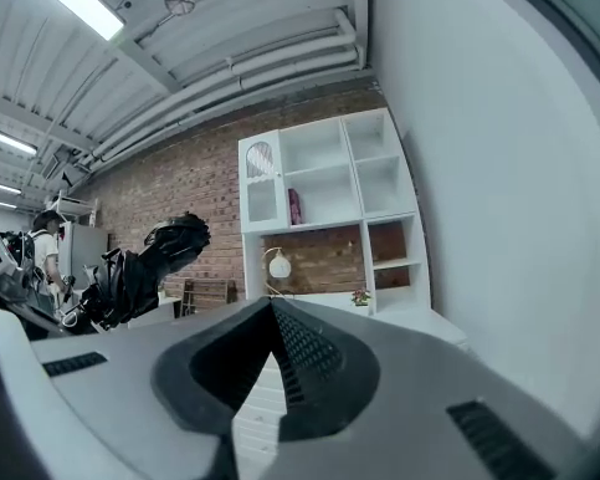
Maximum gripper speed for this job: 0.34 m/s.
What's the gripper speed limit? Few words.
0.34 m/s
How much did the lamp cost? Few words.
Can't tell from the photo.
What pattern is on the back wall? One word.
Brick
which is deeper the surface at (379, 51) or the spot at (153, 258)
surface at (379, 51)
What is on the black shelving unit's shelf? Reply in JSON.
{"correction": "the shelving unit is white, not black", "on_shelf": "a dark red, book-like item"}
